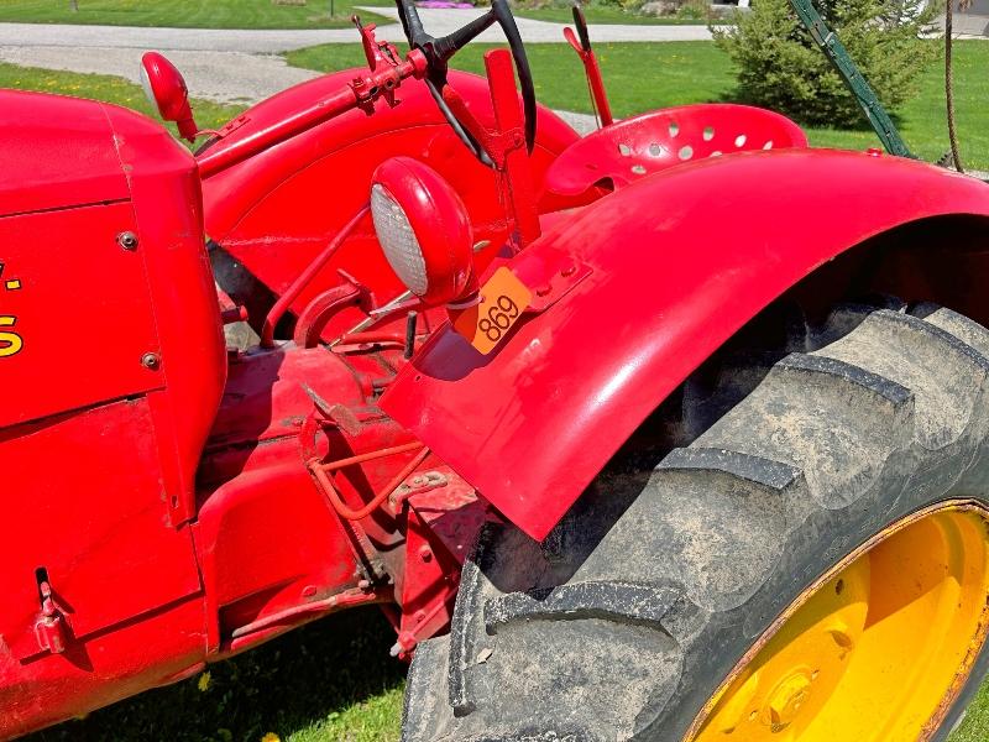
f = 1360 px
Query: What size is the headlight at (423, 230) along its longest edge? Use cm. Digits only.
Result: 18
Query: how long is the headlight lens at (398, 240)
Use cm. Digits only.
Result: 14
